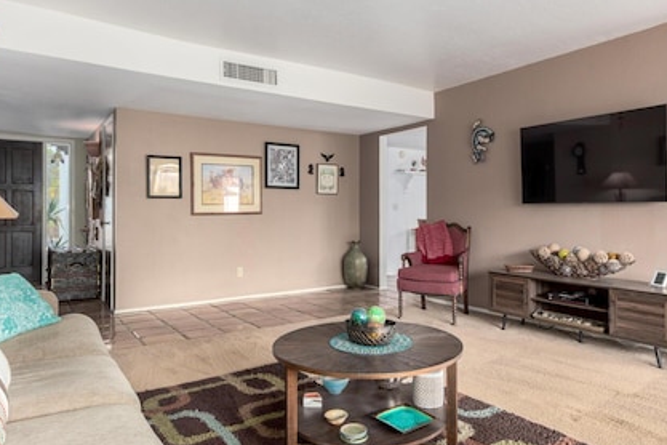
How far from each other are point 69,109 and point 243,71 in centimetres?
228

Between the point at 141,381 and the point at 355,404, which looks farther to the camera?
the point at 141,381

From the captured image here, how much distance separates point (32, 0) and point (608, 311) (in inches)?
176

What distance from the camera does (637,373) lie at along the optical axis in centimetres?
297

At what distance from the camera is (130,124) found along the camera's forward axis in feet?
17.0

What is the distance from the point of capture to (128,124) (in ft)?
17.0

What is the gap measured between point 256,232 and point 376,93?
2.29m

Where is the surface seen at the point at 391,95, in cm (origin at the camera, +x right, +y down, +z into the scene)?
(64, -138, 511)

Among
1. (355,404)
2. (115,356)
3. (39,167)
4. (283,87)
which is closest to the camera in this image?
(355,404)

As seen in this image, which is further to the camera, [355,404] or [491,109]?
[491,109]

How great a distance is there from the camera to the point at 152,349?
3.74 m

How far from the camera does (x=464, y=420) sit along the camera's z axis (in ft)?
7.62

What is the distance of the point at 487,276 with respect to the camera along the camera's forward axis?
4.82 metres

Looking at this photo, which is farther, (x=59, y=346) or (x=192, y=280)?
(x=192, y=280)

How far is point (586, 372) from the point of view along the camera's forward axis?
3023 millimetres

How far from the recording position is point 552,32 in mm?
3602

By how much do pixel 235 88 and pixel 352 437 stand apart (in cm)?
319

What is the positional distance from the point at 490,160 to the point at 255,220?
2.91 m

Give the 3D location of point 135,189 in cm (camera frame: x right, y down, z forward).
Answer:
(-208, -35, 521)

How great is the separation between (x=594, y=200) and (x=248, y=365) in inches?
118

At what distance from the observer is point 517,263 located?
450cm

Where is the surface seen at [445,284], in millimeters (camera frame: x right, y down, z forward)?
(1065, 577, 4454)

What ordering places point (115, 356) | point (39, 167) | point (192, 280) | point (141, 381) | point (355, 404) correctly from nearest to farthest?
point (355, 404), point (141, 381), point (115, 356), point (192, 280), point (39, 167)
